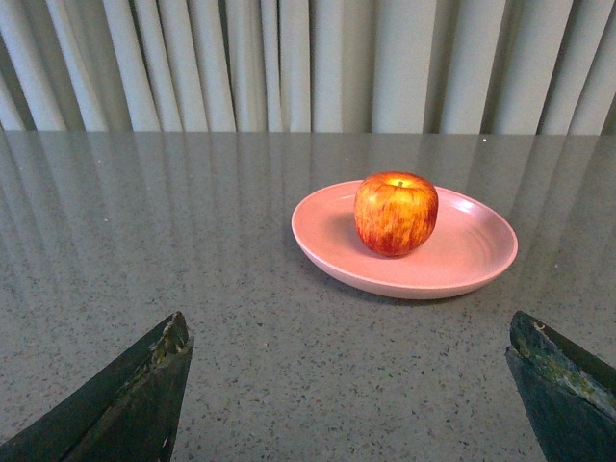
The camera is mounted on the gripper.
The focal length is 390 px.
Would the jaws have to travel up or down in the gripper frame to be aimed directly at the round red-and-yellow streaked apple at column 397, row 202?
The gripper should go down.

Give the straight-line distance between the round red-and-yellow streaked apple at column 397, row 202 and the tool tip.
I'd put it at 20.6cm.

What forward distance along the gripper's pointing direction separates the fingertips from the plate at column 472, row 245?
21.6cm along the approach axis.

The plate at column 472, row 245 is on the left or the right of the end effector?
Going by the photo, right.

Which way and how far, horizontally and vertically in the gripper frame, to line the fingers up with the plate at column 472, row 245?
It's 13.9cm right and 11.0cm down.

